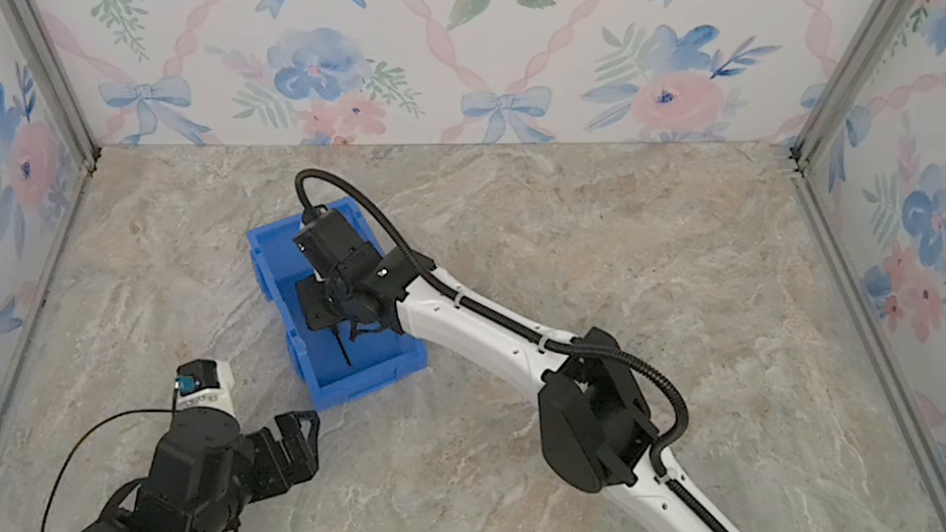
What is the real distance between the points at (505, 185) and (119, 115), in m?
0.630
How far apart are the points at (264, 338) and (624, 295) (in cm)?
50.1
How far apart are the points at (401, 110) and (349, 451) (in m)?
0.551
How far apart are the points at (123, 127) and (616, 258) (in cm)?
80.9
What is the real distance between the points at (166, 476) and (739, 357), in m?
0.746
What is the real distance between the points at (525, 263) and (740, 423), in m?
0.346
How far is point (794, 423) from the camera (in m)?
0.934
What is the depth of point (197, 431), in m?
0.612
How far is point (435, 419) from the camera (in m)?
0.938
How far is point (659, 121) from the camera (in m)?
1.214
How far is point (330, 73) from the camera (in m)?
1.150
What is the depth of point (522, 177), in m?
1.191
